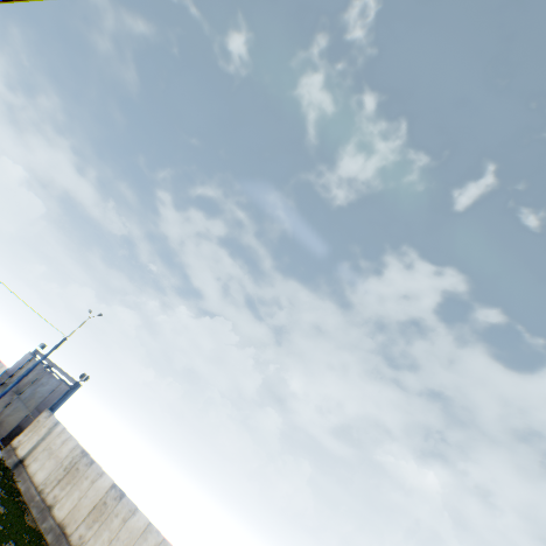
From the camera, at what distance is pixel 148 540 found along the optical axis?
15.4m

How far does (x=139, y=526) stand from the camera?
52.9 ft

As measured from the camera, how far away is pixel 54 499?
63.3ft

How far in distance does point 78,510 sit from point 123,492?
2594mm

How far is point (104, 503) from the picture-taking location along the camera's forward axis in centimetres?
1784

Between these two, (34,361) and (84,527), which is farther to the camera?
(34,361)

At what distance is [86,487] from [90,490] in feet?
1.40

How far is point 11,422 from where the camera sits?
26849mm

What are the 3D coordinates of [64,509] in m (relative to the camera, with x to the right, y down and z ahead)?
(-10.67, 12.14, 18.54)

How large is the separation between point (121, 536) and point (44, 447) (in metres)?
10.2

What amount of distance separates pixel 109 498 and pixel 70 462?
4672 mm

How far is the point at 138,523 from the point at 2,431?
668 inches

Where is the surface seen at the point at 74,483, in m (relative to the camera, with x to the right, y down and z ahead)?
(-10.76, 11.43, 19.63)

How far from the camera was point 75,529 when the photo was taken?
17353mm

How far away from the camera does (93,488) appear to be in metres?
18.8

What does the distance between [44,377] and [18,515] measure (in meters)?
14.1

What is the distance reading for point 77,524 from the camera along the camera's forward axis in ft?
57.5

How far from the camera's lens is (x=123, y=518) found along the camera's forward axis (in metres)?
16.8

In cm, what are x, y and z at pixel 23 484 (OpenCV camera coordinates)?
(-1446, 1234, 2104)

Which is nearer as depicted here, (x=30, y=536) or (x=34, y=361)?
(x=30, y=536)
